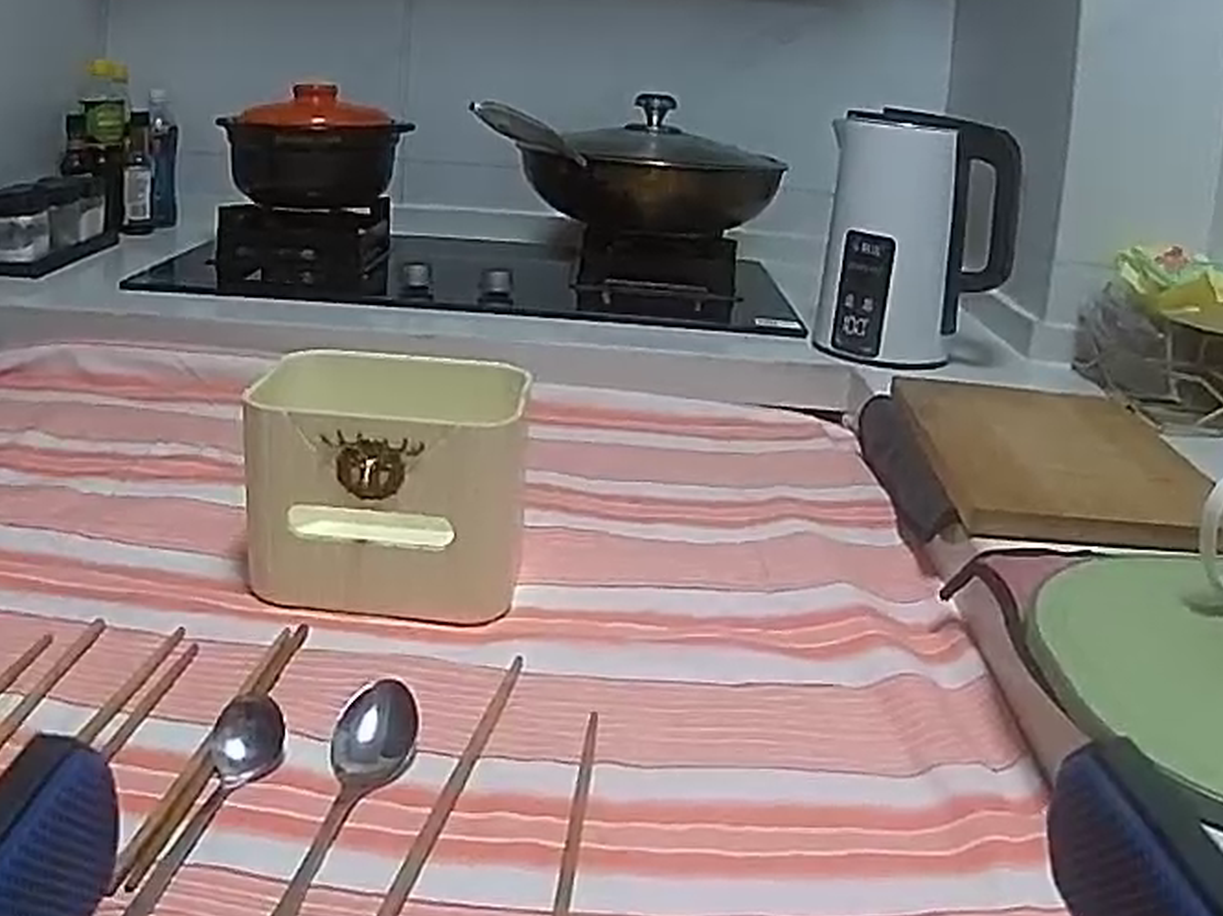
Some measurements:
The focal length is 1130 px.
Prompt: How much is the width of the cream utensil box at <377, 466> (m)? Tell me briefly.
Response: Just about 0.161 meters.

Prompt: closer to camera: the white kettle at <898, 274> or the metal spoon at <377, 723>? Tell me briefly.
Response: Should be the metal spoon.

